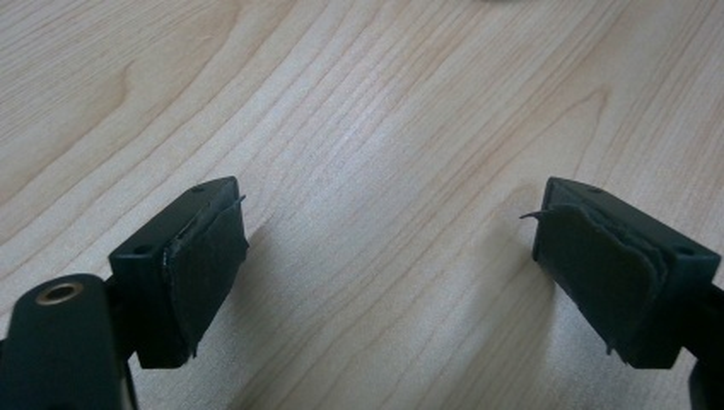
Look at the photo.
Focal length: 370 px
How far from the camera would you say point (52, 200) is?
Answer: 106 millimetres
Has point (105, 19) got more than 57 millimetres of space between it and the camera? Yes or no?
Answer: yes
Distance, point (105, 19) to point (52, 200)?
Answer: 76 millimetres
